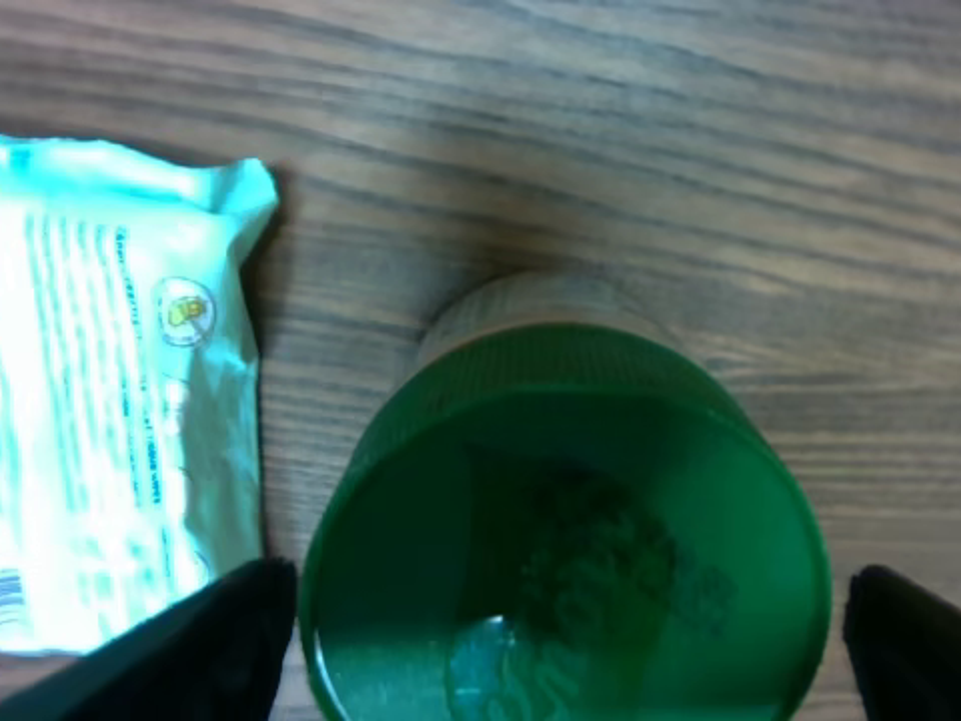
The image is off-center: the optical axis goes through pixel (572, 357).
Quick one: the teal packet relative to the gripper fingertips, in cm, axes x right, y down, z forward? (-9.6, -0.7, 3.7)
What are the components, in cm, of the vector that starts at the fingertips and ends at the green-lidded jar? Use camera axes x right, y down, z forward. (0.0, -1.0, -1.7)
